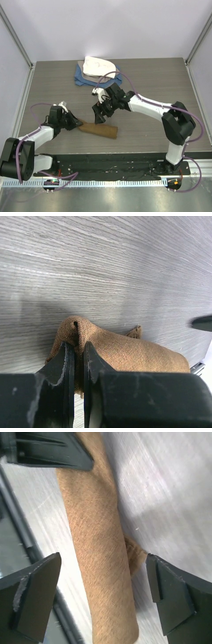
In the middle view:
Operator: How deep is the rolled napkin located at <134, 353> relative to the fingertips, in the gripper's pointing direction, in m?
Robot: 0.010 meters forward.
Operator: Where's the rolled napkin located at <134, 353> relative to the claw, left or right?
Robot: Confirmed: right.
